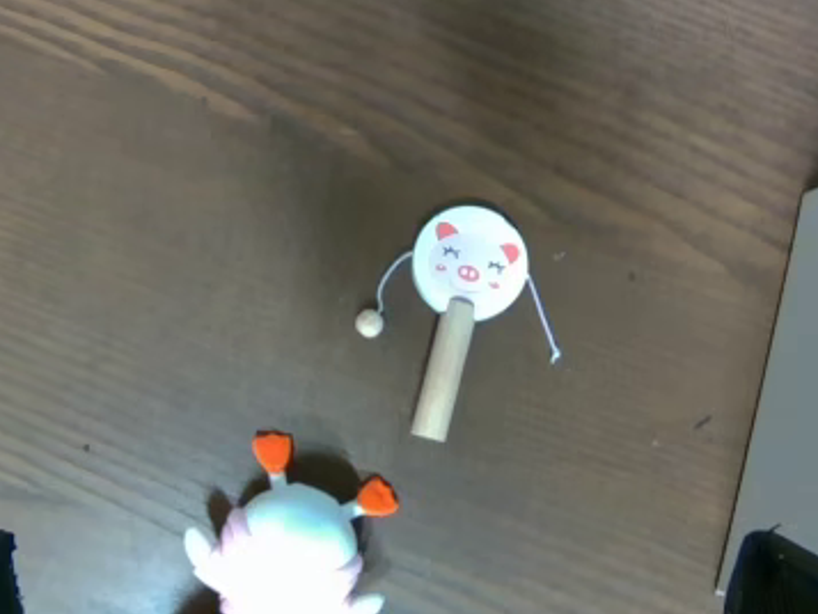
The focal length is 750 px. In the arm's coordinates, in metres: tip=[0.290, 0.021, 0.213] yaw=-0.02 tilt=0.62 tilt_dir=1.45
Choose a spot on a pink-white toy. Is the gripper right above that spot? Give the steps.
Pink-white toy: pixel (282, 562)
Going straight down, the gripper lands at: (321, 468)
Offset right in the image ≈ -0.014 m
Offset up in the image ≈ -0.030 m
Image right, in the arm's axes = (cos(yaw), sin(yaw)) = (cos(-0.02), sin(-0.02)) = (1.000, -0.020)
Image up, in the arm's axes = (-sin(yaw), cos(yaw)) = (0.020, 1.000)
Move = offset right × image right + offset up × image up = -0.014 × (1.000, -0.020) + (-0.030) × (0.020, 1.000) = (-0.015, -0.030) m
Goal = tip + move = (0.290, 0.021) + (-0.015, -0.030) = (0.275, -0.009) m
Distance to move = √((-0.015)² + (-0.030)²) = 0.034 m
Lined up (within 0.02 m)? 0.034 ≥ 0.02, so no
